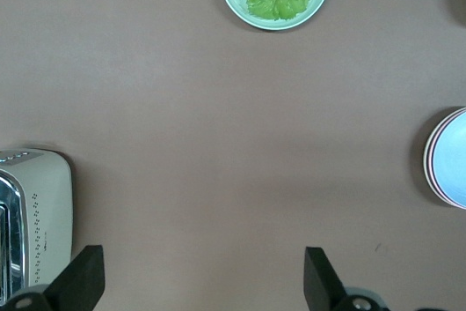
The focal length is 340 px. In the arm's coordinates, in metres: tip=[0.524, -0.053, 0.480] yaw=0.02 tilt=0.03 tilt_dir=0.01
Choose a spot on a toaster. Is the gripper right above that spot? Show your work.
Toaster: pixel (20, 188)
Spot straight below the gripper: (213, 149)
Offset right in the image ≈ -0.273 m
Offset up in the image ≈ -0.030 m
Image right, in the arm's axes = (cos(yaw), sin(yaw)) = (cos(0.02), sin(0.02)) = (1.000, 0.020)
Image up, in the arm's axes = (-sin(yaw), cos(yaw)) = (-0.020, 1.000)
Move = offset right × image right + offset up × image up = -0.273 × (1.000, 0.020) + (-0.030) × (-0.020, 1.000) = (-0.272, -0.035) m
Target = tip + move = (0.524, -0.053) + (-0.272, -0.035) = (0.252, -0.088) m
Length of the move = √((-0.272)² + (-0.035)²) = 0.274 m
Lined up (within 0.02 m)? 0.274 ≥ 0.02, so no
